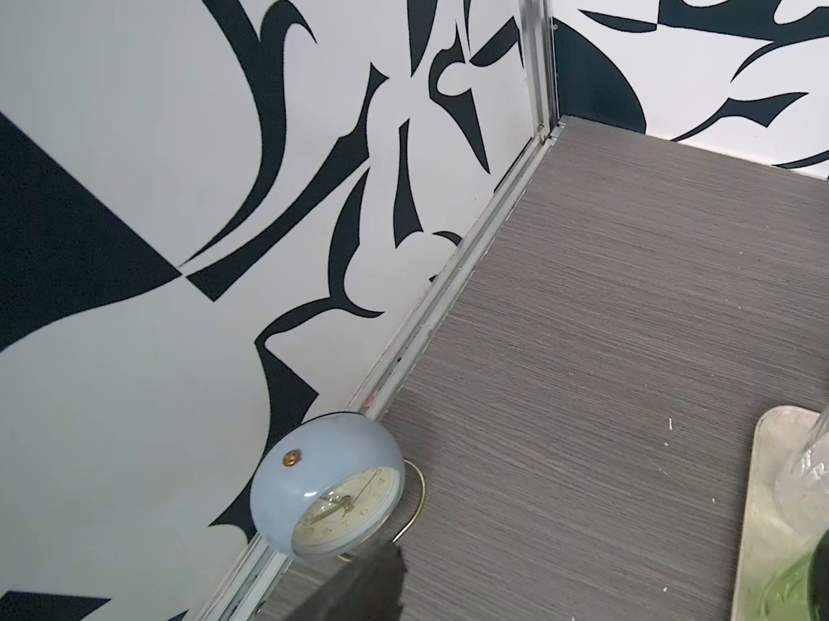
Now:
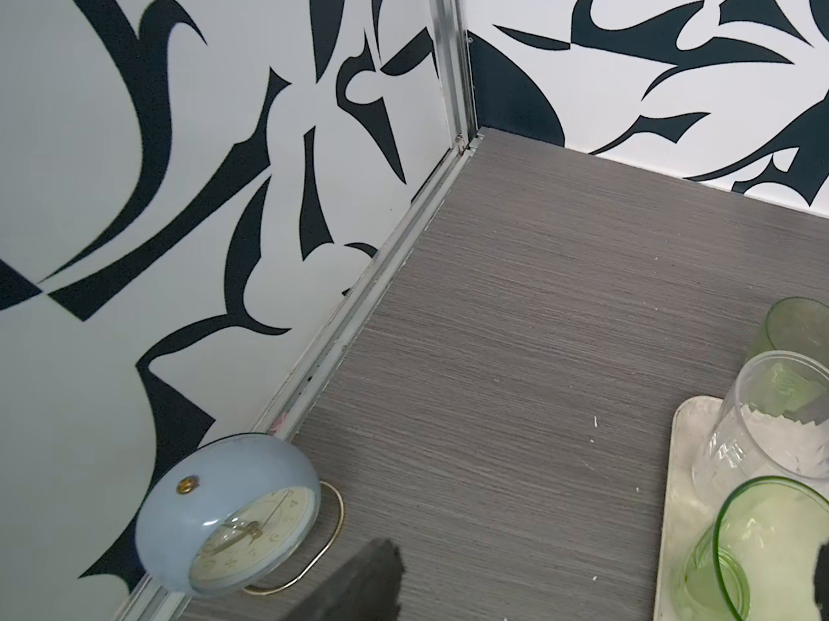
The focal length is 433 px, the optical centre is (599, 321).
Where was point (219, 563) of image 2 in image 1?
[316, 531]
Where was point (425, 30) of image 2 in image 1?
[512, 19]
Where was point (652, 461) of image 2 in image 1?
[731, 471]
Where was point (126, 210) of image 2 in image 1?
[247, 202]
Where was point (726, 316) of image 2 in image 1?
[819, 319]
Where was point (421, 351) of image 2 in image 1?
[499, 340]
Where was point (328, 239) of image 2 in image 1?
[418, 228]
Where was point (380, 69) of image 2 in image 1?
[470, 60]
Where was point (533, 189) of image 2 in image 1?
[613, 179]
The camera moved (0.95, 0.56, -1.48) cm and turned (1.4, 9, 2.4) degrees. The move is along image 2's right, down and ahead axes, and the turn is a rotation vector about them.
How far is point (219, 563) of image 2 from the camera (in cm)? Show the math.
Same point in image 1: (316, 531)
Lens distortion: small, but non-square pixels can throw off triangulation
Estimated depth ≈ 25.4 cm
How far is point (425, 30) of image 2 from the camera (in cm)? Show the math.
Same point in image 1: (512, 19)
Lens distortion: small, but non-square pixels can throw off triangulation
Estimated depth ≈ 49.8 cm
